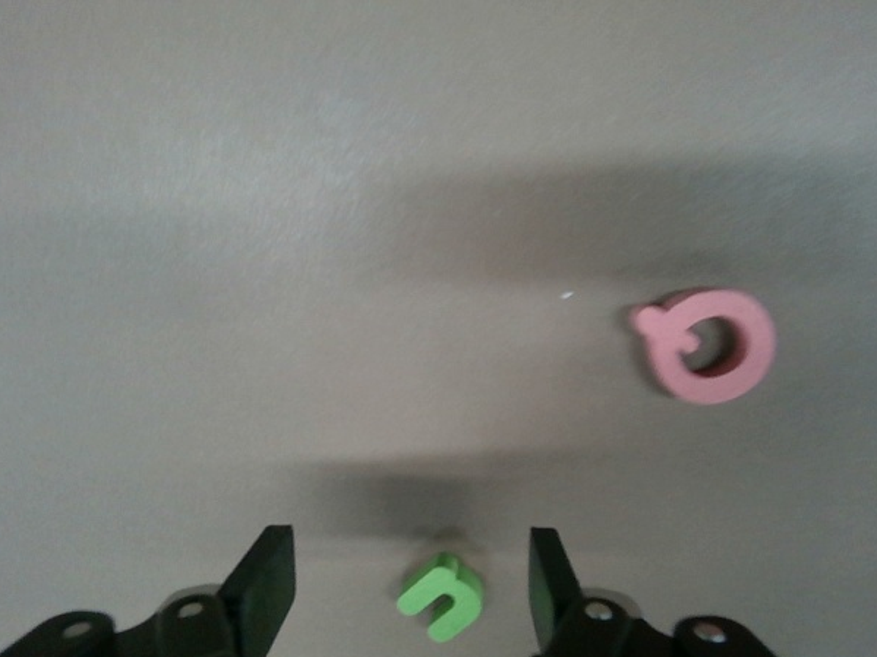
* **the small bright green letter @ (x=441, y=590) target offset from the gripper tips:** right: 0.9 cm, down: 1.6 cm, forward: 2.0 cm
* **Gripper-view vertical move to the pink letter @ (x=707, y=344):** up
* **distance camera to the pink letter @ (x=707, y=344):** 16.4 cm
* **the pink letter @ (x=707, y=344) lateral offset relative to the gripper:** right: 8.6 cm
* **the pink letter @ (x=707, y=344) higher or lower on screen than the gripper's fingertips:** higher
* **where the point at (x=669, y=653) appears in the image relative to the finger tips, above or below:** below
